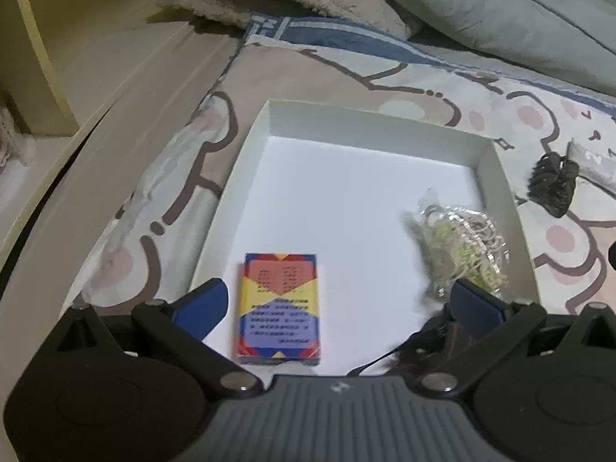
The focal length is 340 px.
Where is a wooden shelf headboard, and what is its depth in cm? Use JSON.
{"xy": [88, 6], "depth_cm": 51.0}
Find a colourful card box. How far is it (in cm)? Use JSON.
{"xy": [278, 310], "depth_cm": 24.6}
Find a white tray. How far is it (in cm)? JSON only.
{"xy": [376, 118], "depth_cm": 38.0}
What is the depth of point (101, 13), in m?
0.559
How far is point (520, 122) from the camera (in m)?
0.469
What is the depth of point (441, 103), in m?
0.482
